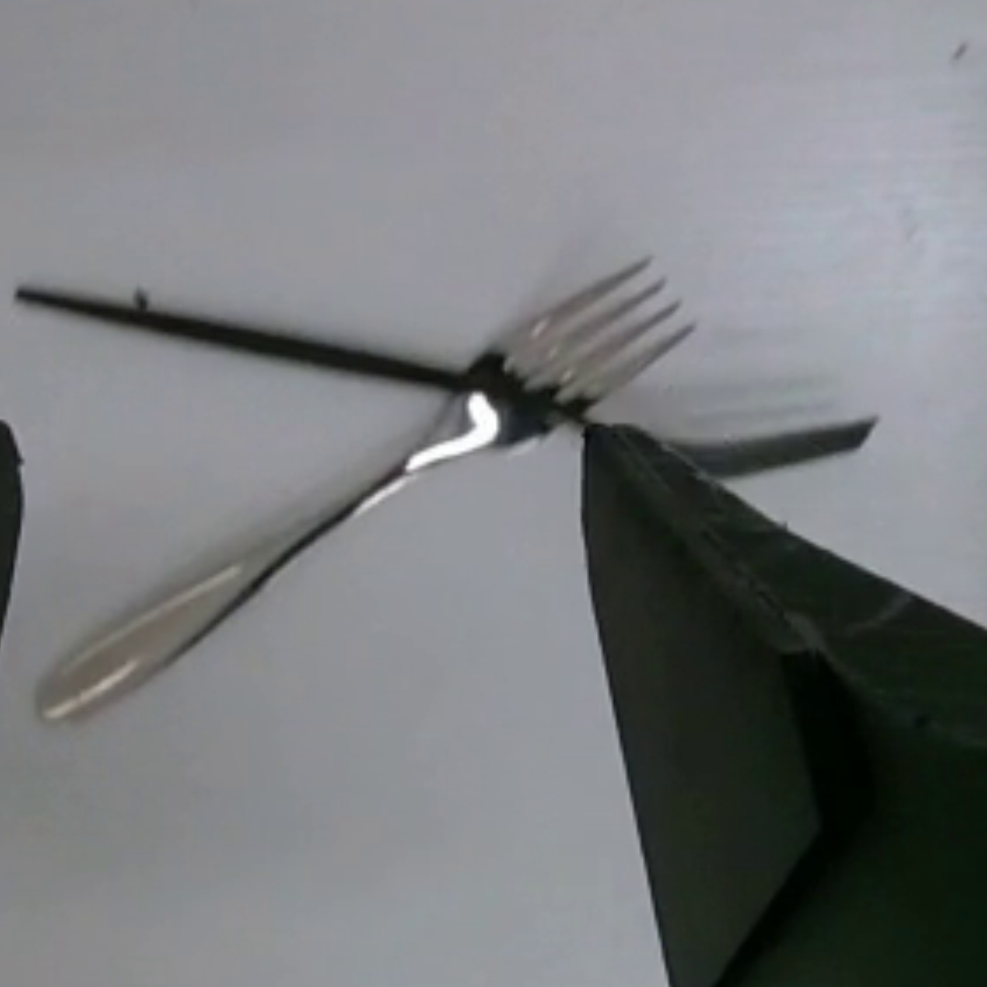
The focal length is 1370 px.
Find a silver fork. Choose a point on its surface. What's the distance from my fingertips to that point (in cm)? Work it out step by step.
Where the fingertips would meet: pixel (288, 453), depth ~ 14.9 cm
Silver fork: pixel (600, 337), depth ~ 34.2 cm
Ahead = object depth - fingertip depth = 34.2 - 14.9 = 19.3 cm
Right of the fingertips ~ 7.0 cm
Down from the fingertips ~ -0.8 cm
Distance = sqrt(ahead**2 + right**2 + down**2) = sqrt(19.3**2 + 7.0**2 + (-0.8)**2) = 20.5 cm
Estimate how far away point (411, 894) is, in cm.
34.0
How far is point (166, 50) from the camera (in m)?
0.362
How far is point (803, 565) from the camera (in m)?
0.100
